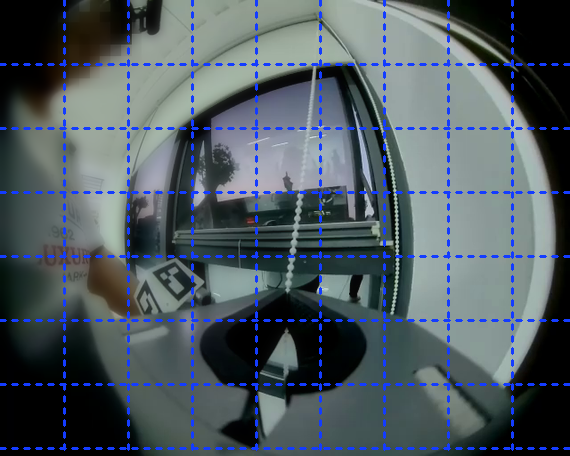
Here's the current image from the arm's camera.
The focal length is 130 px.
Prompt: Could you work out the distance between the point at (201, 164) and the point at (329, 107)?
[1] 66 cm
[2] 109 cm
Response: [1] 66 cm

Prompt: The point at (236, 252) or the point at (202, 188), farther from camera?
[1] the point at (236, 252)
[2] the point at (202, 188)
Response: [2] the point at (202, 188)

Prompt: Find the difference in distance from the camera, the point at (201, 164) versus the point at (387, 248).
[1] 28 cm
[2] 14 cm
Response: [1] 28 cm

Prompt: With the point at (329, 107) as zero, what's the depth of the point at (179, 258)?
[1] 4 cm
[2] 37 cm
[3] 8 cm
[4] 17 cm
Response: [3] 8 cm

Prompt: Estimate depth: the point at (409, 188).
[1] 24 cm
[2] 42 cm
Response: [1] 24 cm

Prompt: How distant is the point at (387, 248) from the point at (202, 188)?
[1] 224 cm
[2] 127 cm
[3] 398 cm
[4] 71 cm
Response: [4] 71 cm

